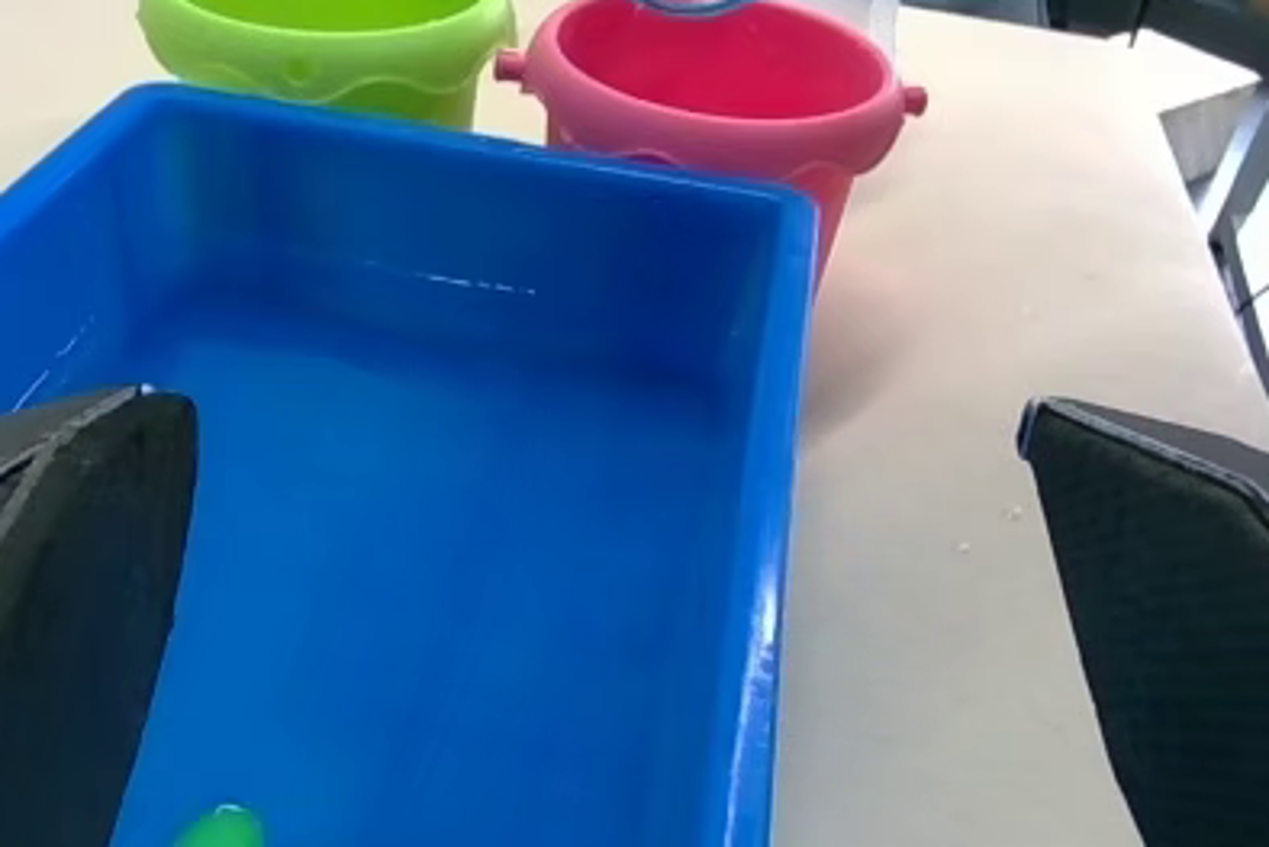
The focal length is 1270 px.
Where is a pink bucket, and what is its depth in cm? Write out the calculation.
Location: (768, 91)
Opposite edges: (550, 19), (877, 163)
Size in the image = sqrt((877 - 550)^2 + (163 - 19)^2) = 357 px
Actual size: about 11.3 cm
Depth = focal length * actual size / size in the image = 1270 * 11.3 / 357 = 40.2 cm
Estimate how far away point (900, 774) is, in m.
0.275
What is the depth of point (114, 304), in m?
0.357
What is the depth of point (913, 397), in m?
0.409
